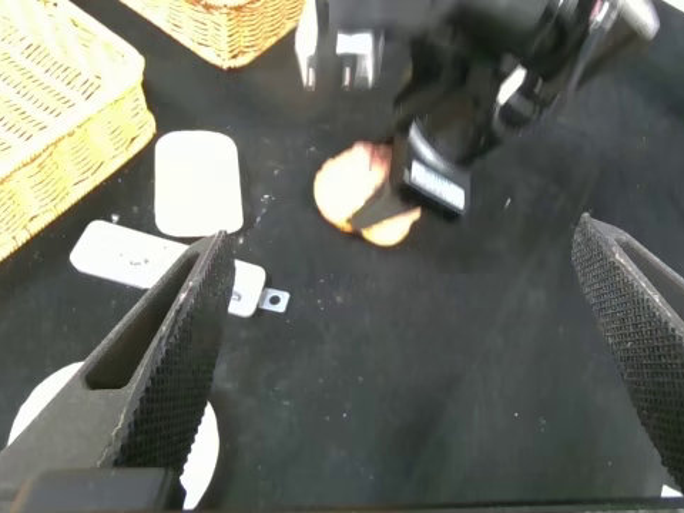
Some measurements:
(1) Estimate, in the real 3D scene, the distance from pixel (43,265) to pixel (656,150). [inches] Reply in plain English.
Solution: The vector from pixel (43,265) to pixel (656,150) has a length of 22.6 in.
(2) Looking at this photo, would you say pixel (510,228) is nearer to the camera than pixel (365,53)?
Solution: nope
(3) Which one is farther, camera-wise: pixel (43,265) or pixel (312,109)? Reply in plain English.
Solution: Seen from the camera, of pixel (43,265) and pixel (312,109) the further one is pixel (312,109).
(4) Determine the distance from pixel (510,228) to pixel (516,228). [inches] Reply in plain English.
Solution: distance from pixel (510,228) to pixel (516,228) is roughly 0.2 in
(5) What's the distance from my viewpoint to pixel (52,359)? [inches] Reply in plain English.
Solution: From the lens, pixel (52,359) is about 11.6 in away.
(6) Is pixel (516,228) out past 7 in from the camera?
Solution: yep
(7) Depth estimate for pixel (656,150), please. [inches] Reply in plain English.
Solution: Pixel (656,150) is at a depth of 18.6 in.
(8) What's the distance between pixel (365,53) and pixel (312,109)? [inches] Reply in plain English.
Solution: In the real scene, pixel (365,53) and pixel (312,109) are separated by 8.1 in, point to point.
